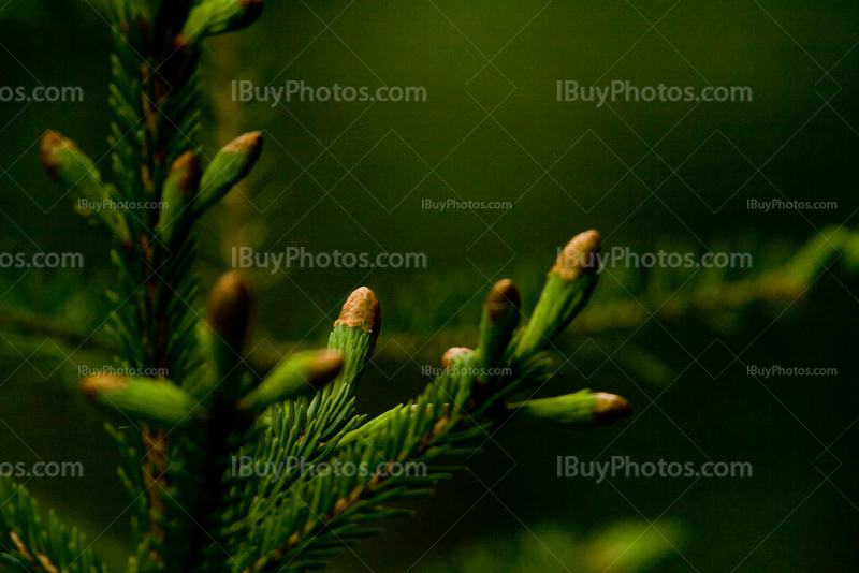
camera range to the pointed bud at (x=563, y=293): 17 centimeters
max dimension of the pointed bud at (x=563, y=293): 3 centimeters
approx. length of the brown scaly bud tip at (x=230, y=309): 1 centimeter
